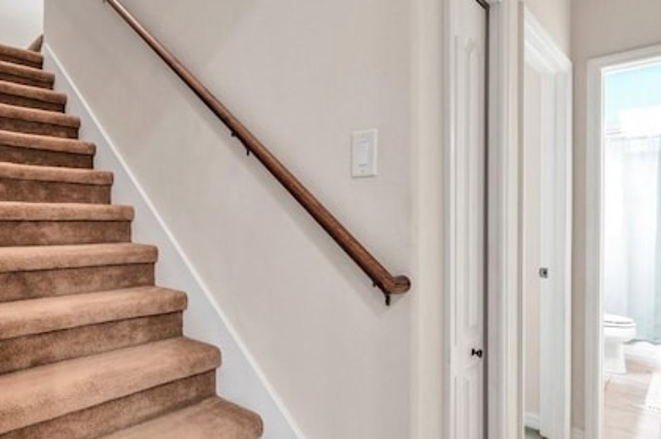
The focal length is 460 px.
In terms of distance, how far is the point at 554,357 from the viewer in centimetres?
267

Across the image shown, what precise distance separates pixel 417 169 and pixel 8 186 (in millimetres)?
1804

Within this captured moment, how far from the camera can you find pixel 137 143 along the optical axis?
223cm

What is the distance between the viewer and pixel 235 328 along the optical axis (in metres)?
1.74

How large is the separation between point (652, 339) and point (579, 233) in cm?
235

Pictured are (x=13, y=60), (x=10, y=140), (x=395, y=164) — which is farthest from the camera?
(x=13, y=60)

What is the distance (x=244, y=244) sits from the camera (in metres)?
1.72

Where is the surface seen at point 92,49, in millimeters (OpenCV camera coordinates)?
(-1371, -974, 2584)

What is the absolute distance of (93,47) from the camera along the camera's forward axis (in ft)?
8.44

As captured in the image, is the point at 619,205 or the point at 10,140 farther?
the point at 619,205

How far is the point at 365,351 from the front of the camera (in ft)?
4.55

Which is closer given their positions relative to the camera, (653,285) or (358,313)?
(358,313)

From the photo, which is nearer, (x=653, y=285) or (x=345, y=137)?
(x=345, y=137)

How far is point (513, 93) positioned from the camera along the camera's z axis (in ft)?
6.22

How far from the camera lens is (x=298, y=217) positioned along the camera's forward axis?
154 cm

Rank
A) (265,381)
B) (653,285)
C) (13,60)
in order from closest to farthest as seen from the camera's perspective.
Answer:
1. (265,381)
2. (13,60)
3. (653,285)

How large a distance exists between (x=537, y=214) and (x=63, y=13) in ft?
10.3

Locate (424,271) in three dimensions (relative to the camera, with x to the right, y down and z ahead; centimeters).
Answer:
(26, 15, 132)

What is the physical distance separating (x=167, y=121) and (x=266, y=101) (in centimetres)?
66

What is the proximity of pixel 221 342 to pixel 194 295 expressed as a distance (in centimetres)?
24

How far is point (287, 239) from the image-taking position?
5.16 ft

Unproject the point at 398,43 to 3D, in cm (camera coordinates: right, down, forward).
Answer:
(19, -49, 130)

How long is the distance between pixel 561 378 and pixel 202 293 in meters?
2.05
